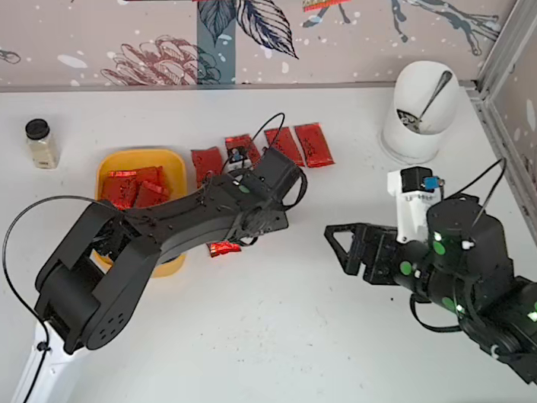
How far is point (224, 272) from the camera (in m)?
0.948
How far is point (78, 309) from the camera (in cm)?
54.4
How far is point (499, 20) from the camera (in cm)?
117.7
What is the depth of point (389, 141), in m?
1.083
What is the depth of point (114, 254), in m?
0.598
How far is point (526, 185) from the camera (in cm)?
111.8
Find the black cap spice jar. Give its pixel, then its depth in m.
(43, 148), 1.044 m
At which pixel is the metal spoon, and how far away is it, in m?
(413, 123), 1.102 m
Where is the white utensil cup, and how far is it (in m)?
(423, 107), 1.054 m
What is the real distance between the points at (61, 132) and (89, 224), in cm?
62.5
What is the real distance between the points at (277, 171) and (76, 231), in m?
0.318
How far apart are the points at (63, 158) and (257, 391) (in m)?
0.569
